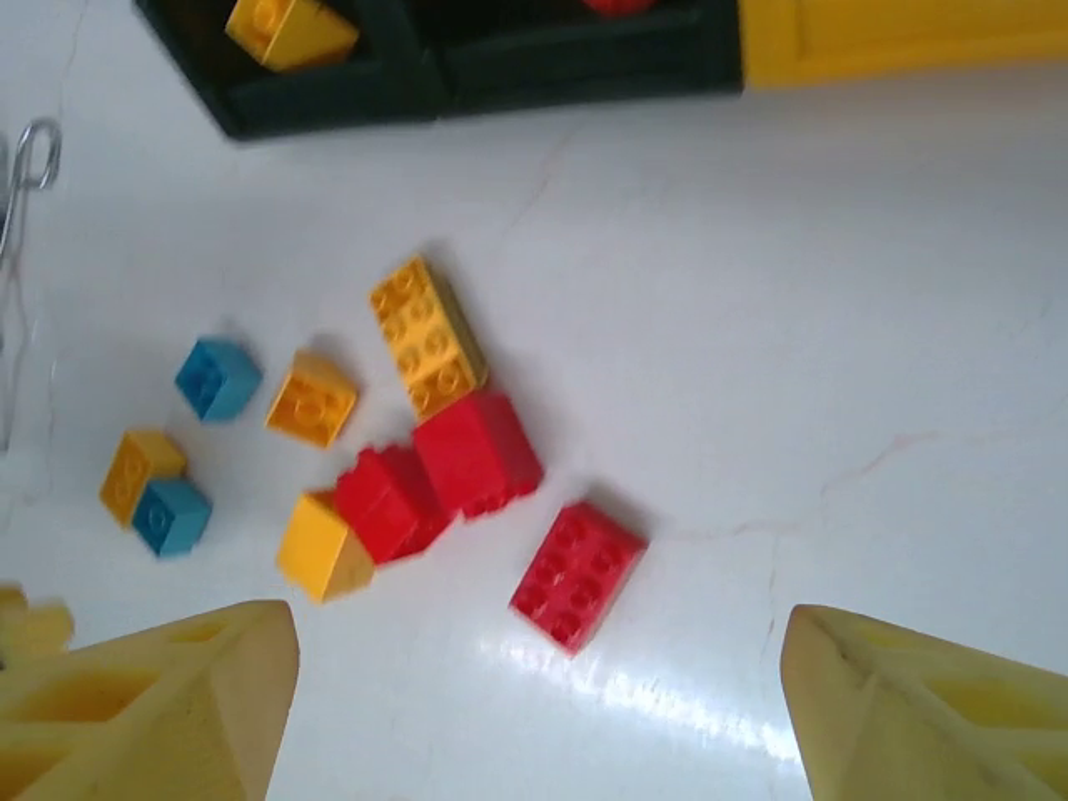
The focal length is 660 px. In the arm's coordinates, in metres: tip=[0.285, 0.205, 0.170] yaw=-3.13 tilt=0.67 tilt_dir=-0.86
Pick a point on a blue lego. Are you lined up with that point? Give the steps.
Blue lego: pixel (217, 379)
Spot straight below the gripper: (734, 507)
Gap right in the image ≈ -0.258 m
Gap up in the image ≈ 0.050 m
Image right, in the arm's axes = (cos(yaw), sin(yaw)) = (cos(-3.13), sin(-3.13)) = (-1.000, -0.012)
Image up, in the arm's axes = (-sin(yaw), cos(yaw)) = (0.012, -1.000)
Move = gap right × image right + gap up × image up = -0.258 × (-1.000, -0.012) + 0.050 × (0.012, -1.000) = (0.259, -0.047) m
Target = tip + move = (0.285, 0.205) + (0.259, -0.047) = (0.544, 0.158) m
Length of the move = √(0.259² + (-0.047)²) = 0.263 m
Lined up (within 0.02 m)? 0.263 ≥ 0.02, so no
